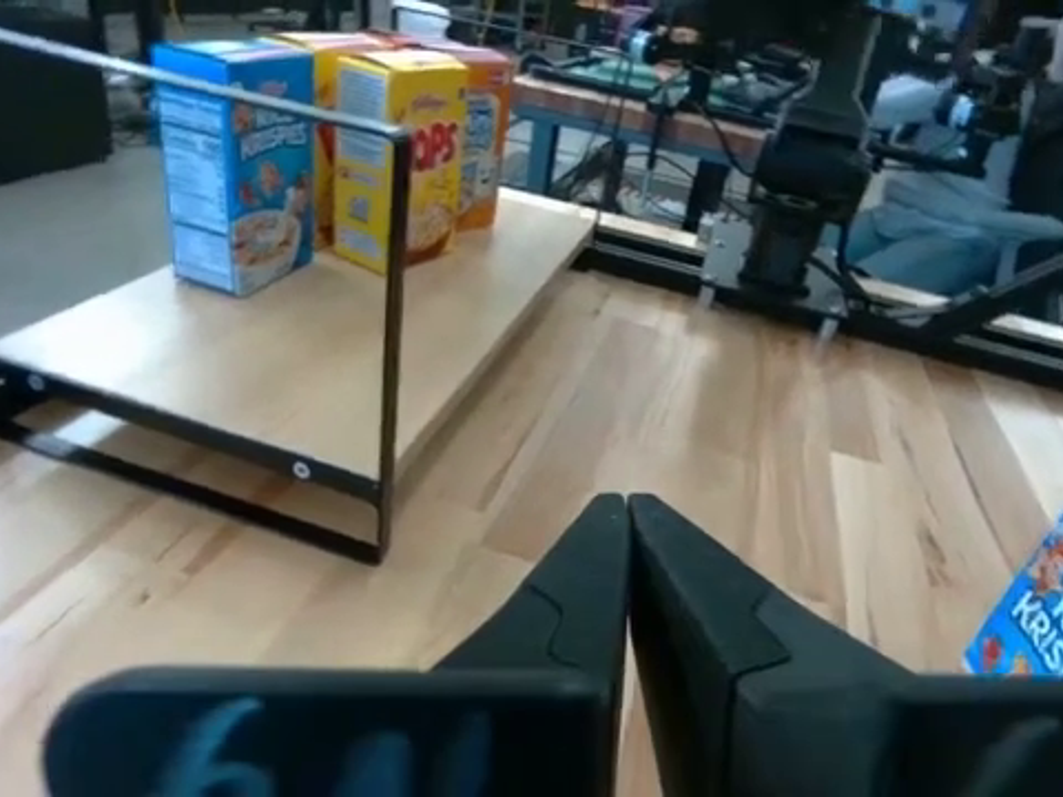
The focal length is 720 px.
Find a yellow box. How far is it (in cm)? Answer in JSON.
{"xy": [401, 87], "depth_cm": 39.9}
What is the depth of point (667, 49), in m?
1.550
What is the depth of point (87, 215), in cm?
262.9
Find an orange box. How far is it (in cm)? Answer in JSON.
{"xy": [490, 67], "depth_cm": 47.7}
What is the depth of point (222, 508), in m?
0.315
